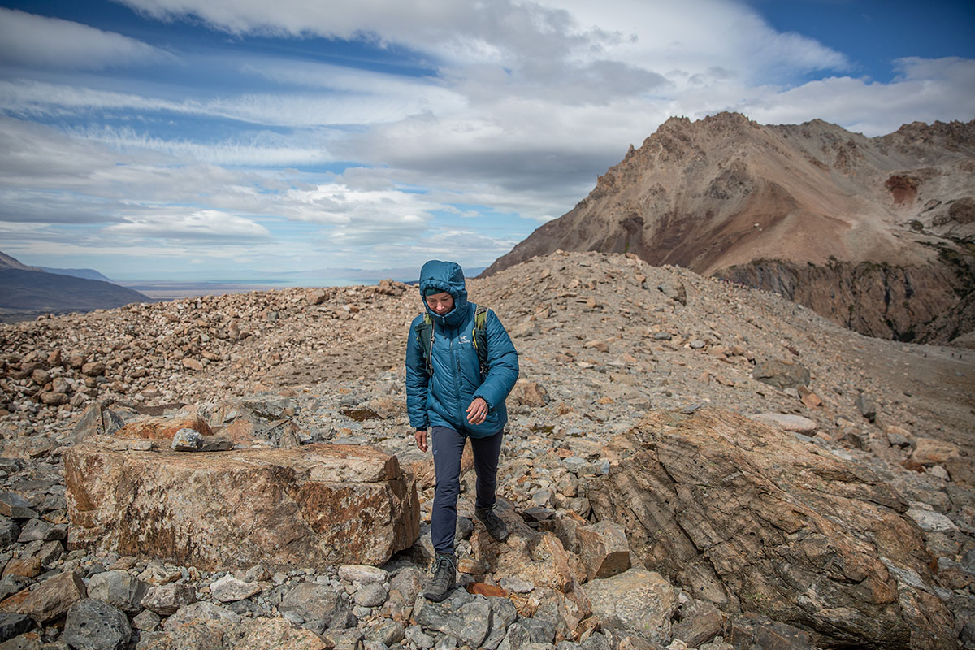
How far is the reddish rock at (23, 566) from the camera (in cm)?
327.7
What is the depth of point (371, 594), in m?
3.586
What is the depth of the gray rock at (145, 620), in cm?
305.3
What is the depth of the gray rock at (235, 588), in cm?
337.7
